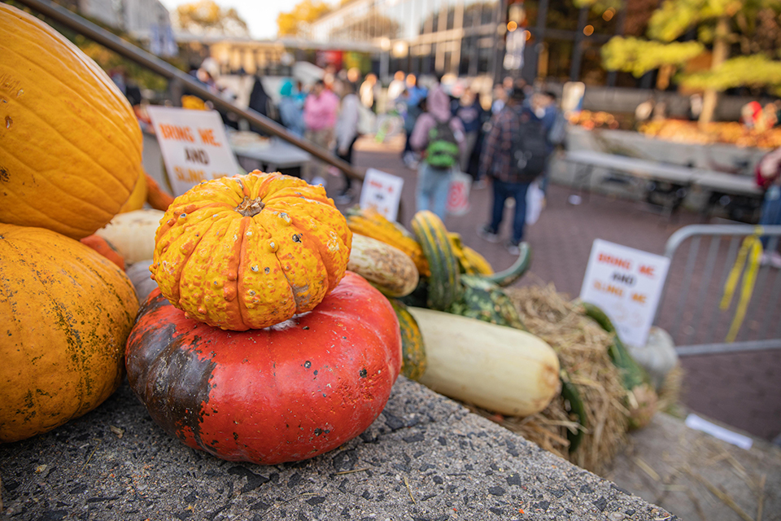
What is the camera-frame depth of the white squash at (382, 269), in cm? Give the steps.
Opposite edges: (351, 243), (416, 287)
True size parallel to the image plane ≈ 30.7 cm
Size in pixels = √((416 - 351)² + (287 - 243)²) = 78 px
Focal length ≈ 470 px
Distance from the camera = focal length · true size / size in pixels = 470 · 30.7 / 78 = 185.0 cm
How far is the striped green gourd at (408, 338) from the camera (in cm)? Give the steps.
Opposite edges: (402, 302), (415, 380)
True size parallel to the image plane ≈ 32.1 cm
Size in pixels = √((415 - 402)² + (380 - 302)²) = 79 px
Distance from the camera = focal length · true size / size in pixels = 470 · 32.1 / 79 = 191.0 cm
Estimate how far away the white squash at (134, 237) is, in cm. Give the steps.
Opposite edges: (95, 233), (155, 233)
True size parallel to the image plane ≈ 27.3 cm
Size in pixels = 155 - 95 = 60 px
Distance from the camera = focal length · true size / size in pixels = 470 · 27.3 / 60 = 213.8 cm
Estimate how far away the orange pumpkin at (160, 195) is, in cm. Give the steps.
Opposite edges: (144, 173), (173, 200)
True size parallel to the image plane ≈ 21.3 cm
Size in pixels = √((173 - 144)² + (200 - 173)²) = 40 px
Distance from the camera = focal length · true size / size in pixels = 470 · 21.3 / 40 = 250.3 cm
